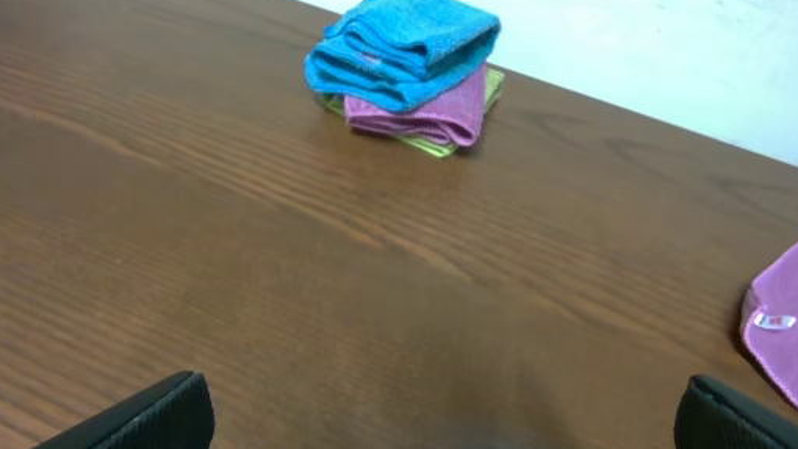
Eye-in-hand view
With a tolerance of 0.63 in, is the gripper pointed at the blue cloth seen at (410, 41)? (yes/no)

no

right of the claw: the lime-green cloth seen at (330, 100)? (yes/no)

no

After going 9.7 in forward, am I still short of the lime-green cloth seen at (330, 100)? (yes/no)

yes

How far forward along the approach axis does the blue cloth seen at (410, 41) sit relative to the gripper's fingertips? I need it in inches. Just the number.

13.1

